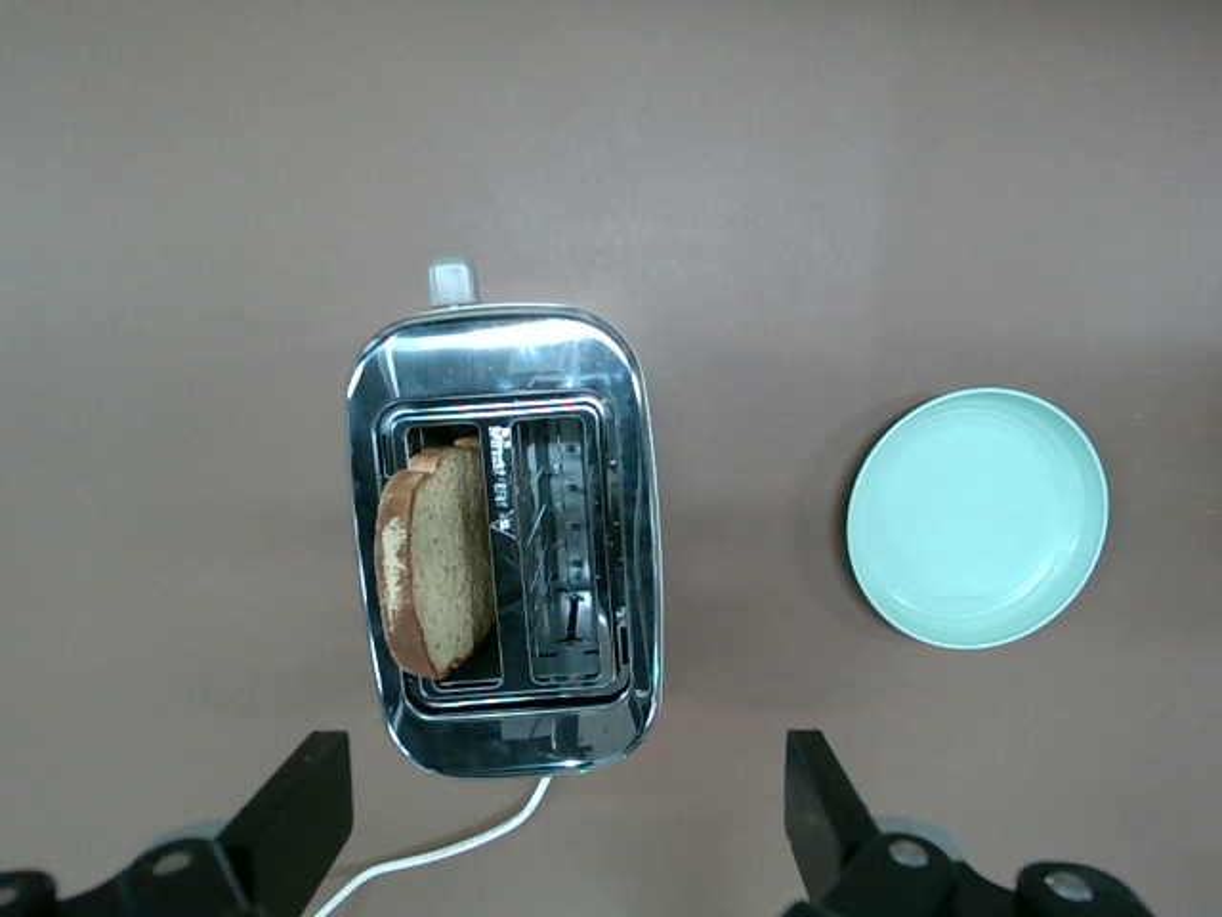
Prompt: how long the toaster is?
Response: 24.7 cm

Prompt: Wider than 8 cm? I mean the toaster. Write 1 for yes and 0 for no.
Response: 1

Prompt: Does the pale green plate fit in 30 cm of space side to side? Write 1 for yes and 0 for no.
Response: 1

Prompt: How far does the toaster lie from the point of view of this shot?
Response: 39.1 cm

